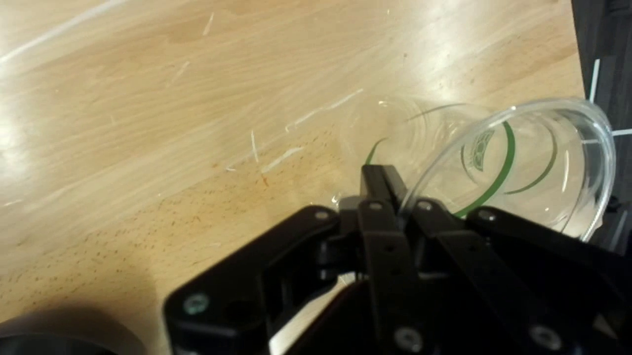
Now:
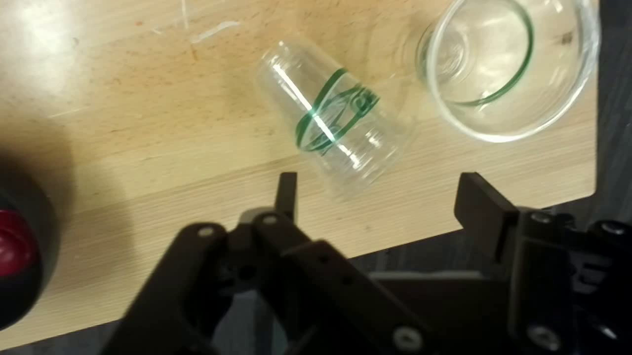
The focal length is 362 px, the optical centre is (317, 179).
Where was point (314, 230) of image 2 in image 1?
hidden
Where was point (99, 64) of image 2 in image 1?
[179, 207]
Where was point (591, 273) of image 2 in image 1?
on the gripper
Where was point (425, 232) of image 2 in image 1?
hidden
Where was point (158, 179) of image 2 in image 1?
hidden
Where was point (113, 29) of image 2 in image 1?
[191, 175]
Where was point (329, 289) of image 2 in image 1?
on the gripper
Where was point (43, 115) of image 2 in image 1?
[127, 263]
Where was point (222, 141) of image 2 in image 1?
hidden
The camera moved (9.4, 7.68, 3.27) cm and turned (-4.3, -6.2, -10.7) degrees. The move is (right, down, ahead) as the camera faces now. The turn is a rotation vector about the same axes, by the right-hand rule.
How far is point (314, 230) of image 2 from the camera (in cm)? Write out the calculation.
Same point in image 1: hidden, so can't triangulate
Depth by eye: about 36.4 cm
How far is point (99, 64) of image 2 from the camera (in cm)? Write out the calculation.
Same point in image 1: (179, 207)
Lens distortion: small
With the camera's turn undone = (179, 207) rotated by (4.3, 6.2, 10.7) degrees = (222, 158)
Parallax in x = 222 - 99 = 123 px
Pixels from centre = 222 - 317 = -95 px
Depth = (focal length * move right - pixels from centre * move ahead) / parallax = (362 * 9.4 - (-95) * 3.27) / 123 = (3402.8 - (-310.65)) / 123 = 3713.45 / 123 = 30.2 cm
